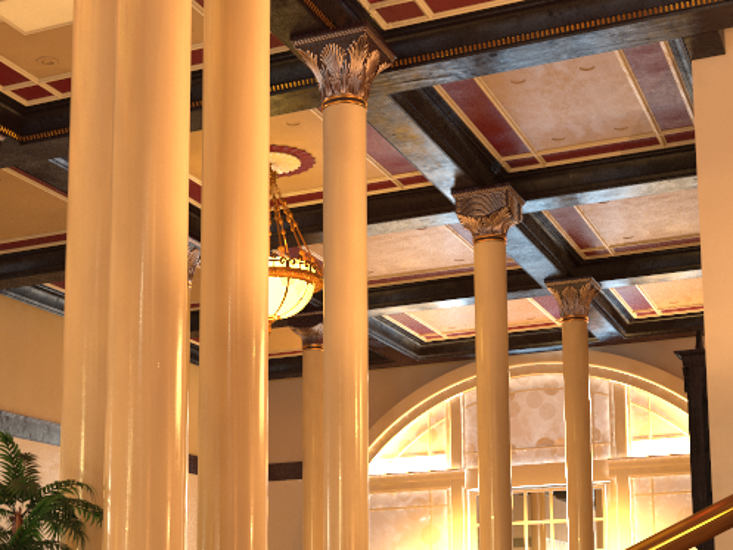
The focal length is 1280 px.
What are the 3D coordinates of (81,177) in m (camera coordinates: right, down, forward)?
(-1.52, -0.51, 6.93)

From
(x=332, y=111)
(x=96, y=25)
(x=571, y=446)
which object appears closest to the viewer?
(x=96, y=25)

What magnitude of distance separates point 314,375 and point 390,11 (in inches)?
354

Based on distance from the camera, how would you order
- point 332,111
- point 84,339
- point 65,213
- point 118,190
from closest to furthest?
point 118,190, point 84,339, point 332,111, point 65,213

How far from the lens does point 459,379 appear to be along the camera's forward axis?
75.1 ft

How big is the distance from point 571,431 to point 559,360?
5.01 m

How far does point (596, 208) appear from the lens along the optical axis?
1591 centimetres

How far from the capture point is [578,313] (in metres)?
17.7

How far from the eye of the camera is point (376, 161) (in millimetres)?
14176

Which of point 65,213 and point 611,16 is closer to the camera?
point 611,16

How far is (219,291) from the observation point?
6.43 metres

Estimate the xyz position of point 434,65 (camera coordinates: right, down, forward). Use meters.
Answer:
(0.56, -1.74, 11.17)

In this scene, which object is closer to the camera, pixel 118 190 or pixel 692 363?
pixel 118 190

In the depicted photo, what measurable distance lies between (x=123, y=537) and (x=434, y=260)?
41.9 ft

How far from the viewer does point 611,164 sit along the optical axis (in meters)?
14.2

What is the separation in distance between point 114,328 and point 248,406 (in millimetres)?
938

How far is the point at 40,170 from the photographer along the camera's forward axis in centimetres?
1330

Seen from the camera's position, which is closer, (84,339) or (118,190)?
(118,190)

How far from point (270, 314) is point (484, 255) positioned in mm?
2419

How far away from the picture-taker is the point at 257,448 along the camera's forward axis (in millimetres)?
6260

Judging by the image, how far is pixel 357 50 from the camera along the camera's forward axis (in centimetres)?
1043

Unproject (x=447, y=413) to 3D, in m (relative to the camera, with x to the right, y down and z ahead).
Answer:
(1.52, 2.51, 22.99)

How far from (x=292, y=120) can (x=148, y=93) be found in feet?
23.6
